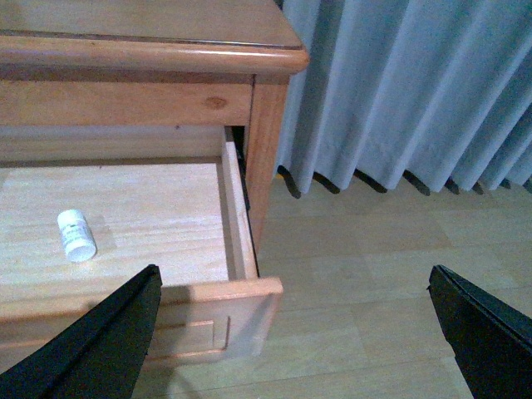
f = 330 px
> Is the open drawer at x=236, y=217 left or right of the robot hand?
left
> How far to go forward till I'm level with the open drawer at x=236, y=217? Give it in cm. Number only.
20.9
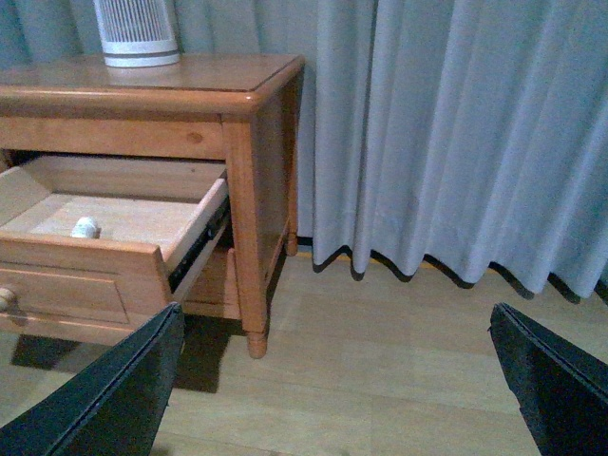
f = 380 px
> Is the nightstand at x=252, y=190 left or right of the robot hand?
left
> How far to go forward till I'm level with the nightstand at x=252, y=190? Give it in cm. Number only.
40.9
